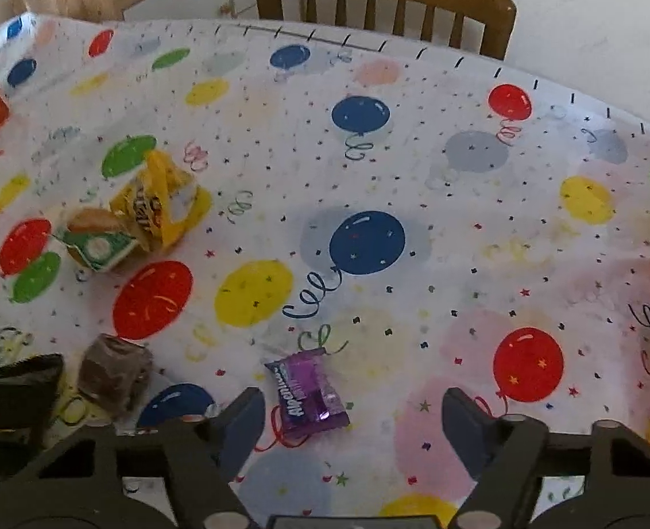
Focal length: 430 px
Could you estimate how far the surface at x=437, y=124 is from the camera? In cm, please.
30.3
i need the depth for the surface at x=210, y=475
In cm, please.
6.8
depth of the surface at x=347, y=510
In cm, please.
15.0
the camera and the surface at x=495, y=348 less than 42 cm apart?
Yes
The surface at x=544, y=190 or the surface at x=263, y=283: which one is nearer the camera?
surface at x=263, y=283
